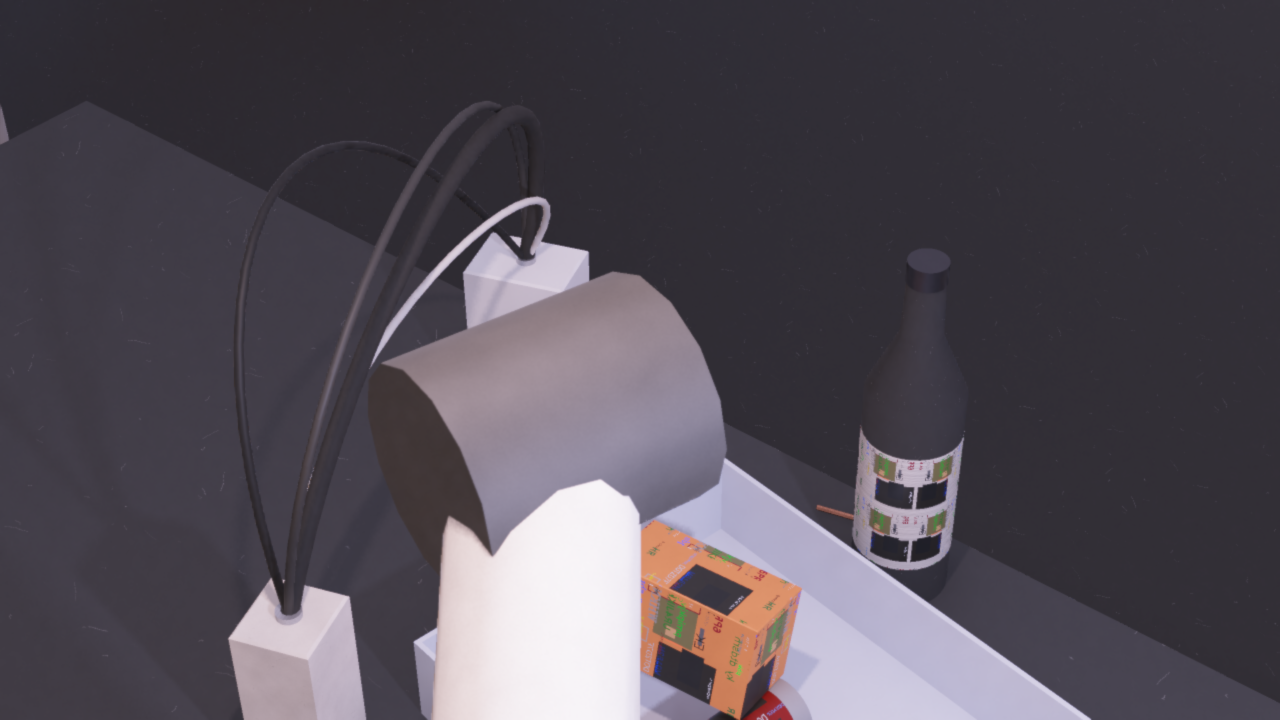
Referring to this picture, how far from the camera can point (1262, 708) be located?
1.47 metres

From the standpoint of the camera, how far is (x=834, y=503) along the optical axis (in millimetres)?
1650

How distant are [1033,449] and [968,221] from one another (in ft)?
1.85

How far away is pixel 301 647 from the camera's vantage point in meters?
1.34

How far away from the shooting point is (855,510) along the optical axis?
154.0cm

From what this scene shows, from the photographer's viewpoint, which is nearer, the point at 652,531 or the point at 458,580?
the point at 458,580

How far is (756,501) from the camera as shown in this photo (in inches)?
61.61

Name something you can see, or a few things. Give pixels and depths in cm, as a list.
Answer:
- box [711,620]: 136.3 cm

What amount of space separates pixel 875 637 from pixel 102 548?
619mm

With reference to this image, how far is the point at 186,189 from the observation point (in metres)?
2.02

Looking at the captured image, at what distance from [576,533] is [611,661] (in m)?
0.05

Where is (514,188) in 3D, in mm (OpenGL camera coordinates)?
(-208, 284, -3340)

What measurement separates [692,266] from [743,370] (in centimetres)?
27.2

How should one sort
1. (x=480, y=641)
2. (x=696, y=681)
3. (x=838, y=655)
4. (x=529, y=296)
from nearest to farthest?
(x=480, y=641)
(x=696, y=681)
(x=838, y=655)
(x=529, y=296)

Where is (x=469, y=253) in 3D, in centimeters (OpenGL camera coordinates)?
(-27.0, 16.9, -319.4)

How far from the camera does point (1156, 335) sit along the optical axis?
3.01 metres

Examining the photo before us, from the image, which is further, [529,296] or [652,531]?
[529,296]

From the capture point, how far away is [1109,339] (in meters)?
3.01
